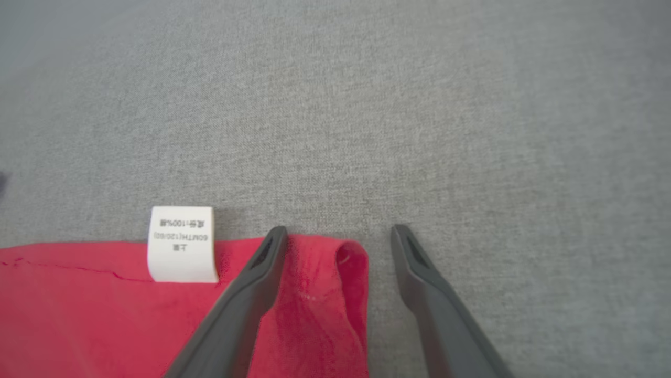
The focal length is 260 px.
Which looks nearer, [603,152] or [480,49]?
[603,152]

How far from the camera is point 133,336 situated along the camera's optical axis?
0.110 m

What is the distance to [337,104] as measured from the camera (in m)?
0.111

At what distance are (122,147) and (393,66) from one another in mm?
151

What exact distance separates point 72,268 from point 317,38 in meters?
0.172

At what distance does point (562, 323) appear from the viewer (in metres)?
0.074

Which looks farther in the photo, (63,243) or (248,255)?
(63,243)

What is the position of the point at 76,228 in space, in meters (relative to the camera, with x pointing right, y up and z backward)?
(-0.144, -0.010, -0.139)

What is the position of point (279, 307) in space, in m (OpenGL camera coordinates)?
(-0.021, -0.036, -0.097)

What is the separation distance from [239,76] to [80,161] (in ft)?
0.379

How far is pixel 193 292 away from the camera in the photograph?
107 millimetres

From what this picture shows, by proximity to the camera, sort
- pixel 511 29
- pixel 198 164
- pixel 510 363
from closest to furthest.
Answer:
pixel 510 363 → pixel 511 29 → pixel 198 164

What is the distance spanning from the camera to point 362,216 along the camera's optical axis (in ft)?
0.315

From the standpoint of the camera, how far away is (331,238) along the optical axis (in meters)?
0.096

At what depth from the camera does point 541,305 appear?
0.076 m

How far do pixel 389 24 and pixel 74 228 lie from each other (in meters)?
0.196

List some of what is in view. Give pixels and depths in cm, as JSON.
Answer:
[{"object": "care label", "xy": [182, 244], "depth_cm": 9.5}]

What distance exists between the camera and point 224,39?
5.74 inches
